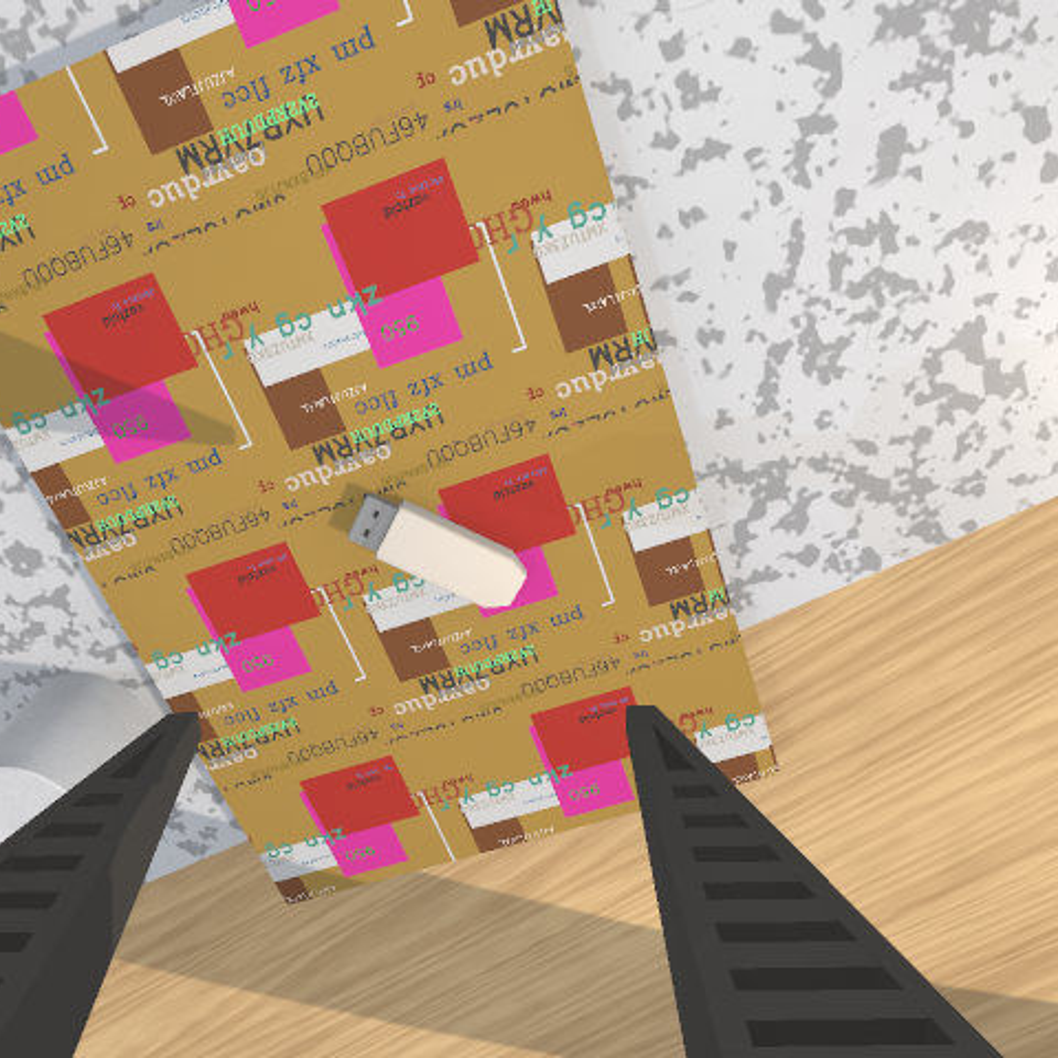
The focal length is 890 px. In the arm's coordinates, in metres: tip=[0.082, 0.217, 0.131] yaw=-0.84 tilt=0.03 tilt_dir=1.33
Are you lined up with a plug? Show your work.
Plug: at (439, 552)
Going straight down, the gripper lands at: (448, 510)
Gap right in the picture ≈ -0.002 m
Gap up in the picture ≈ -0.009 m
Picture right, in the arm's axes = (cos(yaw), sin(yaw)) = (cos(-0.84), sin(-0.84)) = (0.667, -0.745)
Picture up, in the arm's axes = (-sin(yaw), cos(yaw)) = (0.745, 0.667)
Move = gap right × picture right + gap up × picture up = -0.002 × (0.667, -0.745) + (-0.009) × (0.745, 0.667) = (-0.008, -0.005) m
Target = tip + move = (0.082, 0.217) + (-0.008, -0.005) = (0.074, 0.212) m
Distance to move = √((-0.008)² + (-0.005)²) = 0.009 m
Lined up (within 0.02 m)? 0.009 < 0.02, so yes
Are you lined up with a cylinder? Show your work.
Cylinder: at (42, 757)
Going straight down, the gripper lands at: (448, 510)
Gap right in the picture ≈ -0.111 m
Gap up in the picture ≈ -0.060 m
Picture right, in the arm's axes = (cos(yaw), sin(yaw)) = (cos(-0.84), sin(-0.84)) = (0.667, -0.745)
Picture up, in the arm's axes = (-sin(yaw), cos(yaw)) = (0.745, 0.667)
Move = gap right × picture right + gap up × picture up = -0.111 × (0.667, -0.745) + (-0.060) × (0.745, 0.667) = (-0.119, 0.043) m
Target = tip + move = (0.082, 0.217) + (-0.119, 0.043) = (-0.037, 0.260) m
Distance to move = √((-0.119)² + 0.043²) = 0.127 m
Lined up (within 0.02 m)? 0.127 ≥ 0.02, so no
